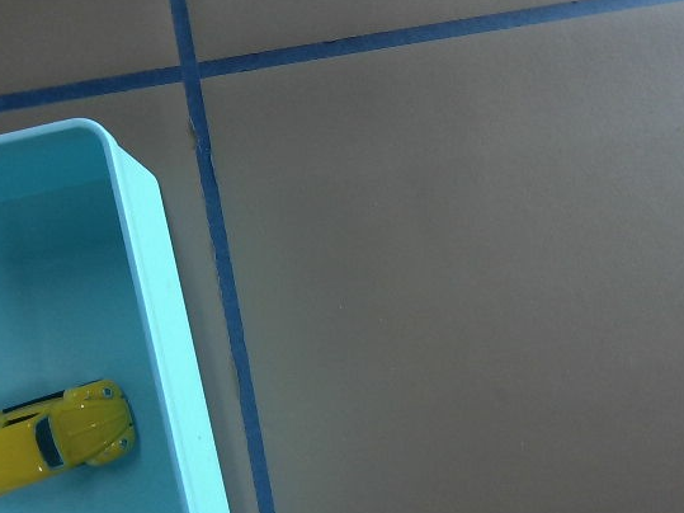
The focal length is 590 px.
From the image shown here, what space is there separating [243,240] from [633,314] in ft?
0.846

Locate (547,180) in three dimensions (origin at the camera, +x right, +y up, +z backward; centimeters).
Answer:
(13.3, 4.9, -37.8)

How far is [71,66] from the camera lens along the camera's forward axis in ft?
1.207

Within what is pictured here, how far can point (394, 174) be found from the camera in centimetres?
37.5

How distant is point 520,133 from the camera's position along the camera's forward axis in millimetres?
377

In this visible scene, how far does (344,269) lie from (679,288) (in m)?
0.220

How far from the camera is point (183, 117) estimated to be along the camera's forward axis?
0.371m

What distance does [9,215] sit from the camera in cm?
36.7

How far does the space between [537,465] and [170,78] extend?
0.342 m

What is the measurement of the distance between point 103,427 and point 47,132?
17.9 cm

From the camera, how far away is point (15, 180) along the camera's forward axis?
0.334 meters

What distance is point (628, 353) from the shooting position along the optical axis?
0.381 meters

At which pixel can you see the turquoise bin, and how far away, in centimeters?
[164,334], 30.5 centimeters

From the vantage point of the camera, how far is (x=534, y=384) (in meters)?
0.380

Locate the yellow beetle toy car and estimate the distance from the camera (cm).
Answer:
(42, 436), 33.8 cm

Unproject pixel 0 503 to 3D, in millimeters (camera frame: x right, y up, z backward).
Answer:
(-216, -157, -373)
